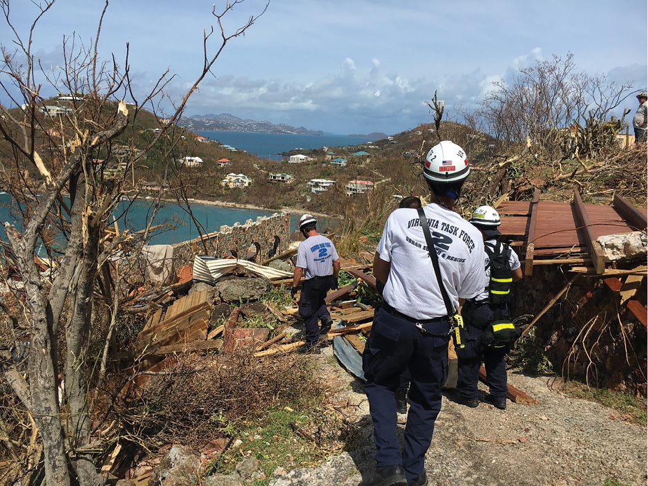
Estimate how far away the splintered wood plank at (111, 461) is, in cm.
444.9
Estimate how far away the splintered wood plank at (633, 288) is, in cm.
425.4
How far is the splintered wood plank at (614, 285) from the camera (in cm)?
428.1
